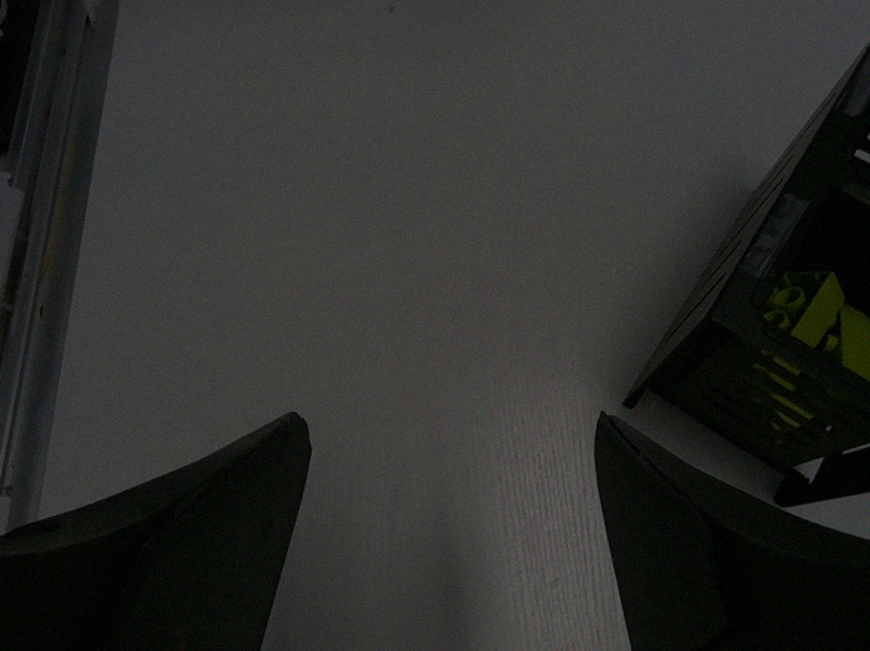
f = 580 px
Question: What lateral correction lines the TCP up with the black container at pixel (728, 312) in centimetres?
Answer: Close to 10.4 centimeters right.

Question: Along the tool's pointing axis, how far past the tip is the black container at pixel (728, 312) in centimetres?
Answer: Roughly 7.7 centimeters ahead of the tips.

